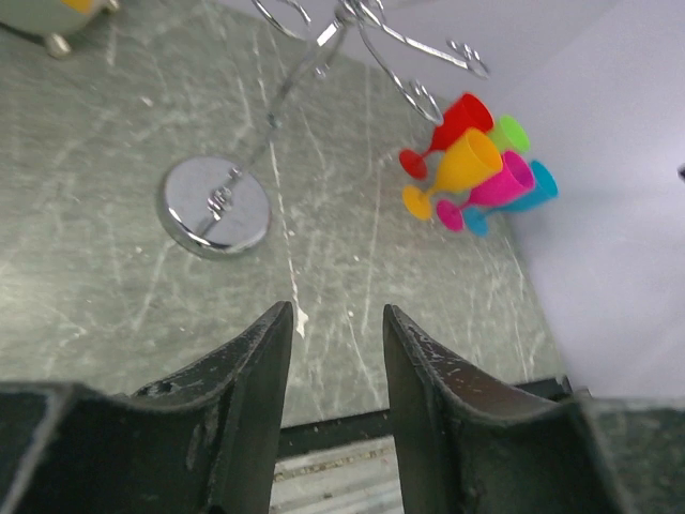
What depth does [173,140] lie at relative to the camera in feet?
1.81

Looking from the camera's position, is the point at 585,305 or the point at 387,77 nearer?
the point at 585,305

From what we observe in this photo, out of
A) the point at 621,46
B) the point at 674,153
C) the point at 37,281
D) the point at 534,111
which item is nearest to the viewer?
the point at 37,281

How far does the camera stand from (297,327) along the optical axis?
537 millimetres

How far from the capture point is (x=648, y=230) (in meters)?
0.78

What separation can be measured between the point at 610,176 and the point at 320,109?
0.60m

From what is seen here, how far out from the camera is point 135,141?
1.703ft

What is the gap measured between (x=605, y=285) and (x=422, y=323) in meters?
0.44

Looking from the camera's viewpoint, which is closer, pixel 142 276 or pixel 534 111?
pixel 142 276

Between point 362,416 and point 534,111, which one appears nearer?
point 362,416

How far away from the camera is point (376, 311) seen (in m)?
0.62

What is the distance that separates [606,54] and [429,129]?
38.5 cm

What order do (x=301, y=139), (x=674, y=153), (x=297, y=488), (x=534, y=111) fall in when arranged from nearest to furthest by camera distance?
(x=297, y=488) < (x=301, y=139) < (x=674, y=153) < (x=534, y=111)

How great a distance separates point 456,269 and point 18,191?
0.66m

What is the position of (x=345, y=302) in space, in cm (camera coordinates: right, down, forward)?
(0.5, 6.1, 59.7)

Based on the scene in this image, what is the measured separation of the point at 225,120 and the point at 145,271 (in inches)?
10.75

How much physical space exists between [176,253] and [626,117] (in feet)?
2.87

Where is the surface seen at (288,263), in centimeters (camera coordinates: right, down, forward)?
(-7.2, 0.6, 57.1)

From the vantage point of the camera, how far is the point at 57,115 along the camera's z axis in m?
0.48

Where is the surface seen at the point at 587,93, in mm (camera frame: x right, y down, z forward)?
(527, -356, 887)

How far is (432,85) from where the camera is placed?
1013 mm

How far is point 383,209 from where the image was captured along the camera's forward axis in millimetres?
733

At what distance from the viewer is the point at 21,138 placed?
0.44 metres
